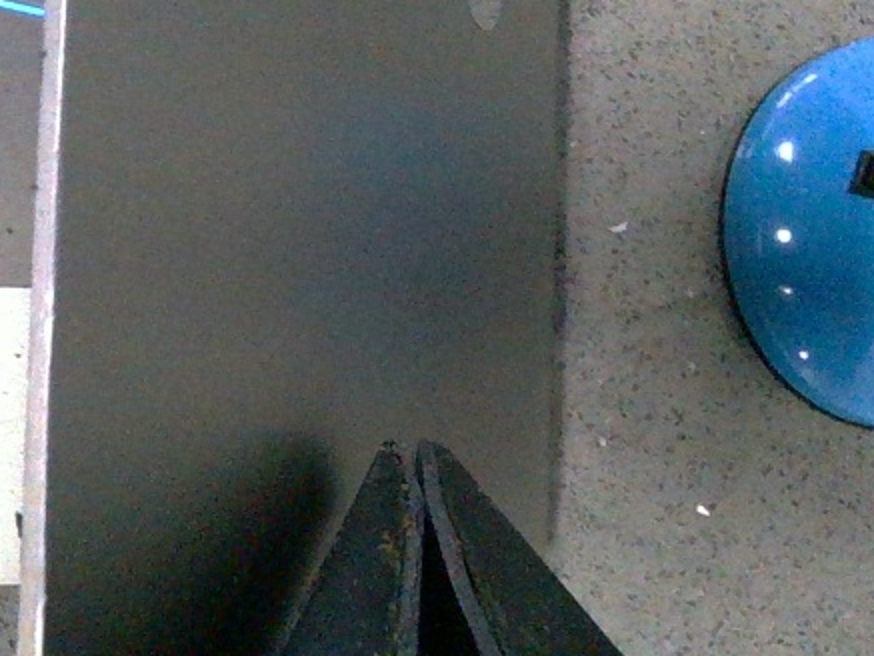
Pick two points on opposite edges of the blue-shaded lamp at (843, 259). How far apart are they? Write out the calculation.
Actual size ≈ 12.8 cm
Edge pixels: (843, 48), (843, 418)
Size in pixels = 418 - 48 = 370 px
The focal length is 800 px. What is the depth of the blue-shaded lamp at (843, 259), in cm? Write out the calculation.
Depth = focal length · actual size / size in pixels = 800 · 12.8 / 370 = 27.7 cm
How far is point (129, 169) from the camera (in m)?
0.08
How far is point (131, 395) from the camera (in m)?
0.08
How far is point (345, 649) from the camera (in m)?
0.07
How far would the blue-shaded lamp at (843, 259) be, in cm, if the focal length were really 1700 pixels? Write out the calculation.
Depth = focal length · actual size / size in pixels = 1700 · 12.8 / 370 = 58.8 cm
